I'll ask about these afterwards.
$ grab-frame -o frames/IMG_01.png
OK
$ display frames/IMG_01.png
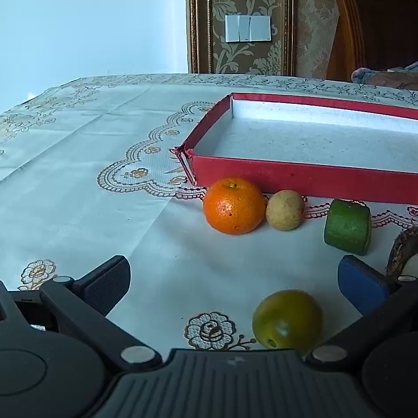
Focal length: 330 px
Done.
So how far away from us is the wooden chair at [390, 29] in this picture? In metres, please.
1.286m
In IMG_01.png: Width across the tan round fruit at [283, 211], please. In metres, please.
0.028m
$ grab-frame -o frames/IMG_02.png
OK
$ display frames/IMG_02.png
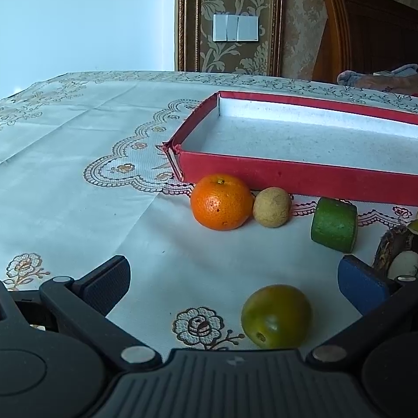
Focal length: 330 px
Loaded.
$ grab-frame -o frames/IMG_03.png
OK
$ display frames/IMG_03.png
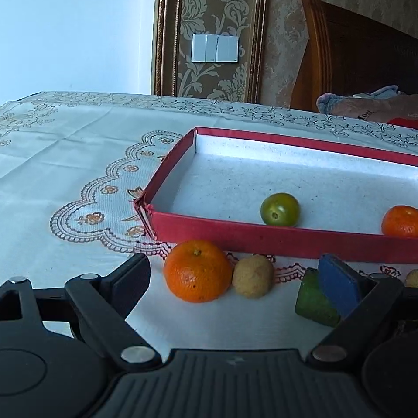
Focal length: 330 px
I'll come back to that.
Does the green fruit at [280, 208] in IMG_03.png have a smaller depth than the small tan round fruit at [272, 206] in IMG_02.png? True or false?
false
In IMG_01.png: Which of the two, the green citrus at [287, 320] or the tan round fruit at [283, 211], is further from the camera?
the tan round fruit
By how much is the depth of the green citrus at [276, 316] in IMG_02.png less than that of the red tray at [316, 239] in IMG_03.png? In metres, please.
0.100m
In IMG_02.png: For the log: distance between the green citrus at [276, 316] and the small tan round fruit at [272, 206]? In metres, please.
0.099m
